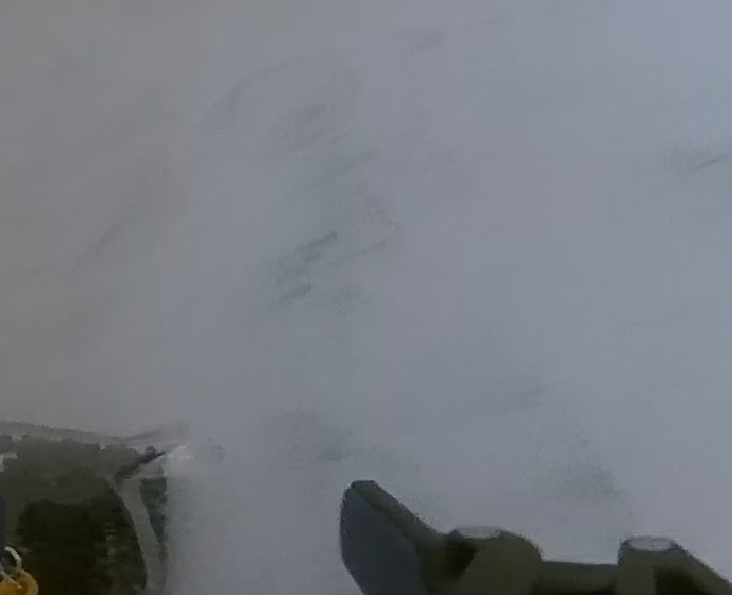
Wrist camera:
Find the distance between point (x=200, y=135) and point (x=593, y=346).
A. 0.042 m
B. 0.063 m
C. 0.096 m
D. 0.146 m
D
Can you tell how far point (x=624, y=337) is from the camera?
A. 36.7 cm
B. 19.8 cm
B
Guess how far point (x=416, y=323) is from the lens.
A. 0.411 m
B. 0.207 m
B
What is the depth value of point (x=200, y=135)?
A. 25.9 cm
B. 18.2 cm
A
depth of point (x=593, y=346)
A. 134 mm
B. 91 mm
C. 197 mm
C
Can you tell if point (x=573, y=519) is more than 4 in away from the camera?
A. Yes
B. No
A
